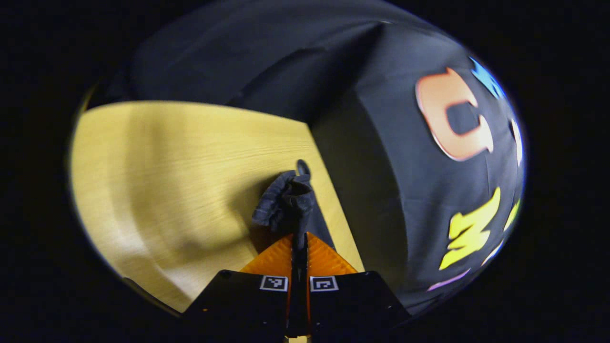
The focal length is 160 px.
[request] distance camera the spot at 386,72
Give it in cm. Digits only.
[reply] 27.0
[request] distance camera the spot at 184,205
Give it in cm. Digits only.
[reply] 9.6
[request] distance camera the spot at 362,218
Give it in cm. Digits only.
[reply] 40.8
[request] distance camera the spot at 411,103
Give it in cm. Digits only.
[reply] 27.3
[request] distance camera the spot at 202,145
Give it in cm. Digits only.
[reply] 13.0
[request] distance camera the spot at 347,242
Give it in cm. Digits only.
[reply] 38.6
